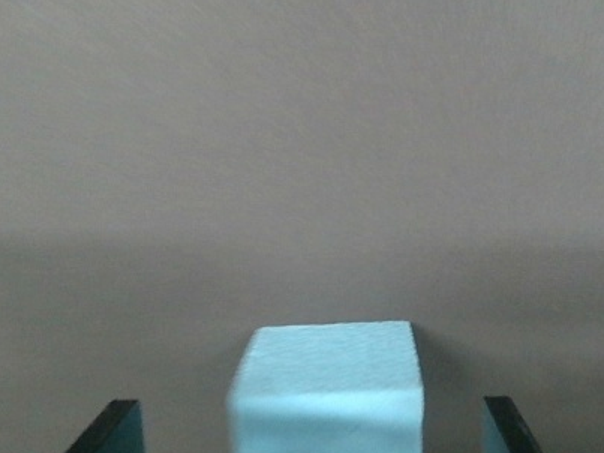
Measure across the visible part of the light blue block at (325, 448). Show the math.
True size ≈ 5.7 cm
Edge pixels: (231, 452), (421, 444)
Size in the image = sqrt((421 - 231)^2 + (452 - 444)^2) = 190 px
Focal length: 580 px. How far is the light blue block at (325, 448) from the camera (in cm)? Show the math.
Depth = focal length * true size / size in the image = 580 * 5.7 / 190 = 17.4 cm
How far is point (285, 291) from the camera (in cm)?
22.3
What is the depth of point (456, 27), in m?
0.205
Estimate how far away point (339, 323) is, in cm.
22.3
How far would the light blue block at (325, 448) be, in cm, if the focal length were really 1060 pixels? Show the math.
Depth = focal length * true size / size in the image = 1060 * 5.7 / 190 = 31.8 cm
